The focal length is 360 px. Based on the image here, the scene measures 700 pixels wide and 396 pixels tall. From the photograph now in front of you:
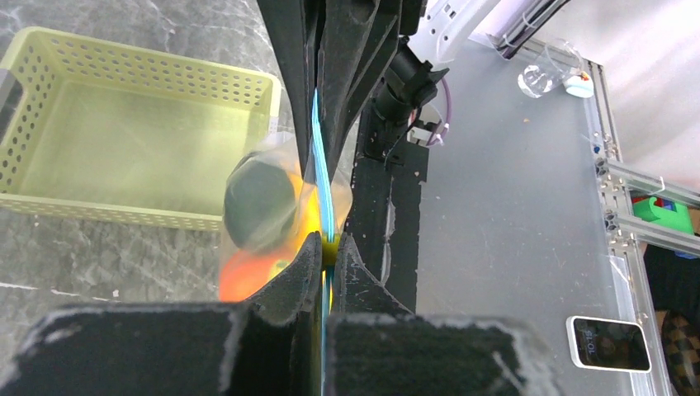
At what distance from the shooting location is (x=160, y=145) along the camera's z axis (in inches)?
18.89

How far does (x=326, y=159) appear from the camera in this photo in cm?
14.9

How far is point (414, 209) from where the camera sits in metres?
0.56

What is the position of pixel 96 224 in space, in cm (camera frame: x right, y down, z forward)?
(-30.3, 3.0, 42.4)

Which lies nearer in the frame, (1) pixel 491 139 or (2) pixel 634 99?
(1) pixel 491 139

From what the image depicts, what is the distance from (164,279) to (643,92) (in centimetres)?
137.2

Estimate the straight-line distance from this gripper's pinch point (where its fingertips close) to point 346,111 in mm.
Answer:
57

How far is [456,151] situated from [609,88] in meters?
0.54

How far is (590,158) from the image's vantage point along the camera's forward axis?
2.399 ft

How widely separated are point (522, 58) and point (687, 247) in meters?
0.51

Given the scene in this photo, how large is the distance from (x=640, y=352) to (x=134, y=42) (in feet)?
3.07

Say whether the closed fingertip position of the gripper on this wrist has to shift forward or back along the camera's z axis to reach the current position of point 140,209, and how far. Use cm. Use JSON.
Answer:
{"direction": "forward", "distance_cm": 22.0}

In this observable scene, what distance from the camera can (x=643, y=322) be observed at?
0.61 metres

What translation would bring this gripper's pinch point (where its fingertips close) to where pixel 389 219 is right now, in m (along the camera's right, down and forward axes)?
(0.067, 0.011, 0.389)

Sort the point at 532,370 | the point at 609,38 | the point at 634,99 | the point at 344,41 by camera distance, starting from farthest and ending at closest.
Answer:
the point at 634,99 → the point at 609,38 → the point at 344,41 → the point at 532,370

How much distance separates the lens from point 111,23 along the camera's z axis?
1.725 ft

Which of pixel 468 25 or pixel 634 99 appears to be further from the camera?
pixel 634 99

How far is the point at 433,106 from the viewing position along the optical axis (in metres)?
0.65

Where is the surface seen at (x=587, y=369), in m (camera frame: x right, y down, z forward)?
(0.369, 0.262, 0.546)

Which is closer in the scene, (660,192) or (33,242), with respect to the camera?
(33,242)

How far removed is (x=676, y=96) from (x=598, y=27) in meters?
0.50

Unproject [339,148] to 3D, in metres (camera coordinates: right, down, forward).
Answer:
(-0.004, -0.024, 0.163)

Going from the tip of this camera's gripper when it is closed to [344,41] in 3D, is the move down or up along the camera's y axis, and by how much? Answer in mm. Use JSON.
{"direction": "up", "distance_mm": 71}

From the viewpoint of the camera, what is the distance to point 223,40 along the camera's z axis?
57.1 centimetres

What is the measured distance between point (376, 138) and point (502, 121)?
0.28 m

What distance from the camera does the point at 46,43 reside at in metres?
0.42

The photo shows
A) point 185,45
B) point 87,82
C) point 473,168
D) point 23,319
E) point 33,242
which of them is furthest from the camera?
point 473,168
